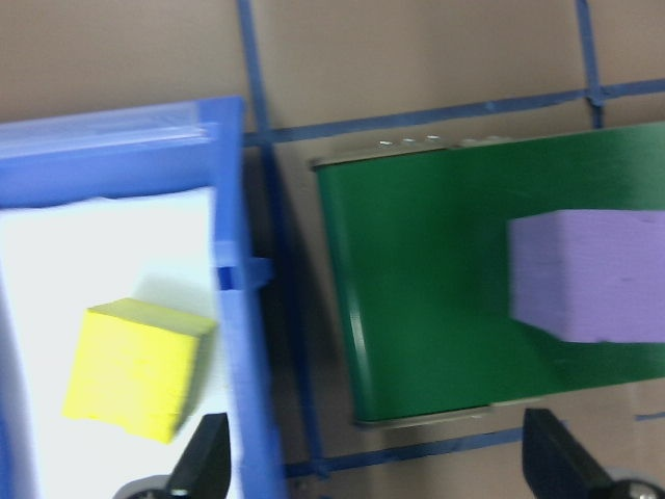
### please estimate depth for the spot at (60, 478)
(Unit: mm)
305

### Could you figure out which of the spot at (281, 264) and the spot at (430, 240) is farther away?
spot at (281, 264)

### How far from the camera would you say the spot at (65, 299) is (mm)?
308

